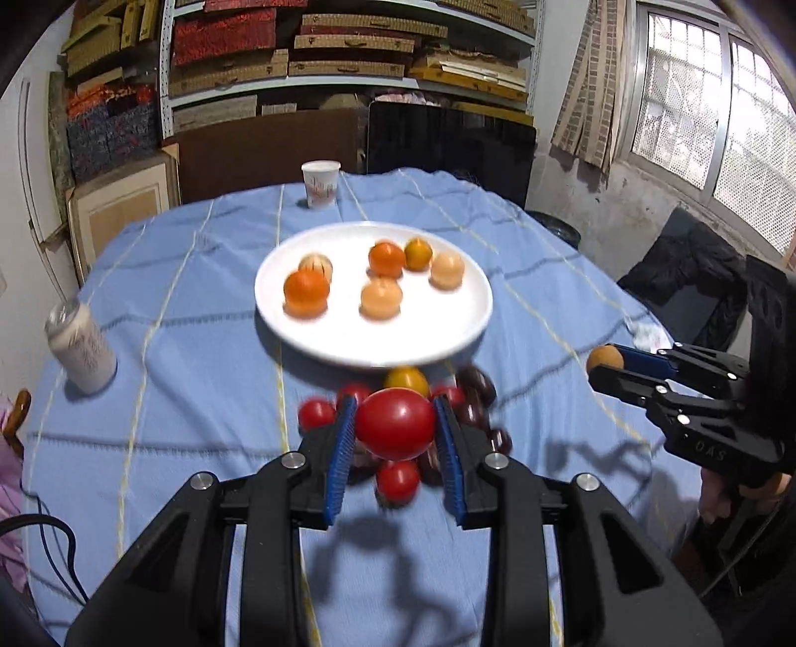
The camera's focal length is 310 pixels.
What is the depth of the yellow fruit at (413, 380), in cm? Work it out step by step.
Actual size ≈ 3.3 cm
Endpoints: (387, 375), (428, 384)
Apparent size = √((428 - 387)² + (384 - 375)²) = 42 px
Distance from the camera = focal length × actual size / apparent size = 310 × 3.3 / 42 = 24.4 cm
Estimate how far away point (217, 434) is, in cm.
20.6
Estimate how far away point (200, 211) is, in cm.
52.3
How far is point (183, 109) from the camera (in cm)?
83.4
